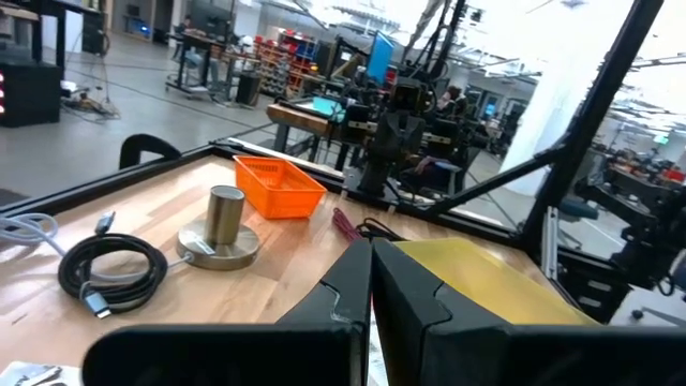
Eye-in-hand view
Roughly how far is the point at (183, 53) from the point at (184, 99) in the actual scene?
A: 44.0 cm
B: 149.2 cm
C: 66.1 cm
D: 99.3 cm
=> C
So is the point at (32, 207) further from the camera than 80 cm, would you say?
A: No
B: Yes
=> A
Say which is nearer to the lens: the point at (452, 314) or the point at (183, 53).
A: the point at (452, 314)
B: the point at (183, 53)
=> A
